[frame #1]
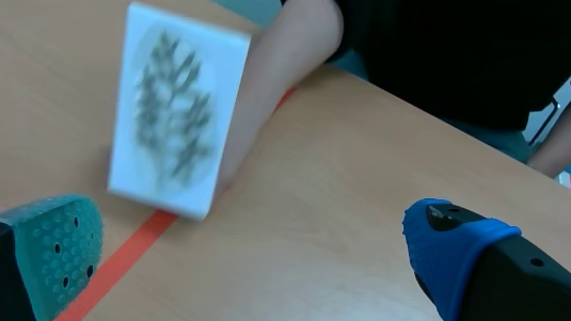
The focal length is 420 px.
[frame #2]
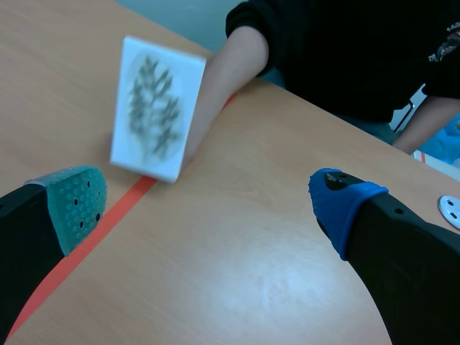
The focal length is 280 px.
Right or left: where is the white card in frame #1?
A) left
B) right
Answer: A
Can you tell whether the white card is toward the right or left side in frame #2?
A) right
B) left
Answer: B
